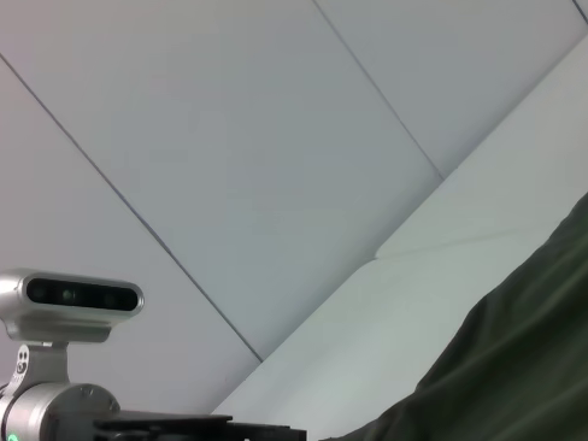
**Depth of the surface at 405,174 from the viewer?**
1089 millimeters

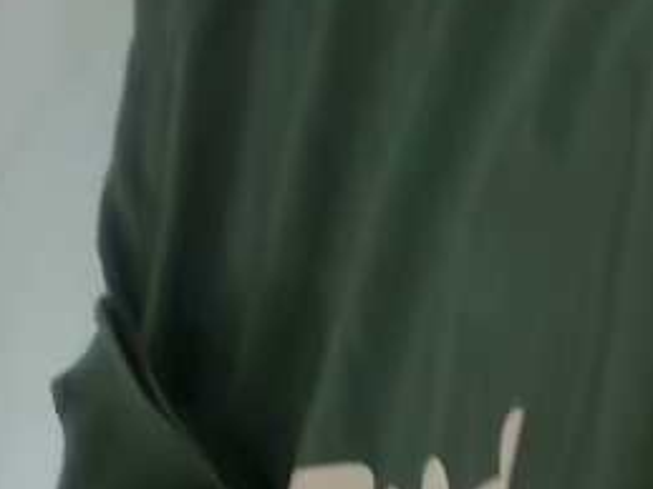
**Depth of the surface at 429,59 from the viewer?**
402 millimeters

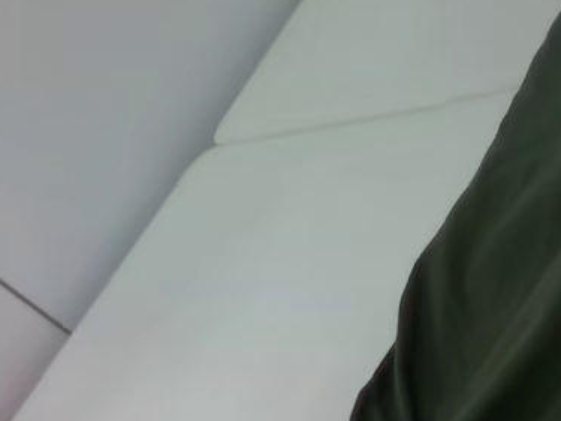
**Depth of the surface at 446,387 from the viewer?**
380 millimeters

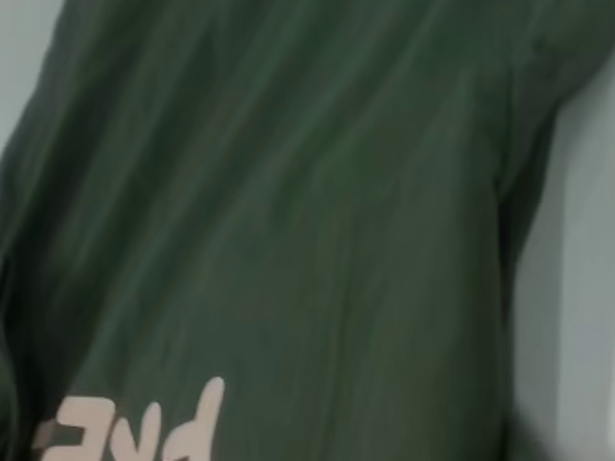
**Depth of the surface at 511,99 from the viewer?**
323 millimeters

